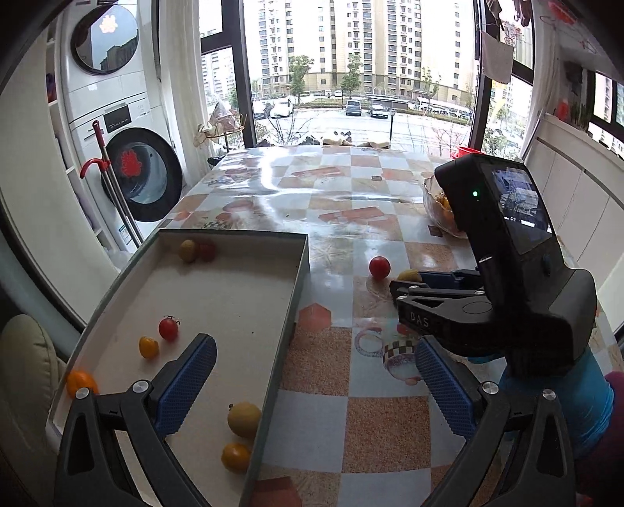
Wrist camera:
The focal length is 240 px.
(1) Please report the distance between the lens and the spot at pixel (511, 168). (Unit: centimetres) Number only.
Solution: 9.3
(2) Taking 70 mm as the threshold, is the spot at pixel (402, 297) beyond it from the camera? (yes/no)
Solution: yes
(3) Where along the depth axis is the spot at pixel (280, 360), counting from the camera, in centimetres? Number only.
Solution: 16.6
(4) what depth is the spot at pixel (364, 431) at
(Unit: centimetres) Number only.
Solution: 14.4
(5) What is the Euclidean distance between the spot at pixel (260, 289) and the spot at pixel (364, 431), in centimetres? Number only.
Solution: 16.4
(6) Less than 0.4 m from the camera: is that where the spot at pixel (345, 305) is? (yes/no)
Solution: yes
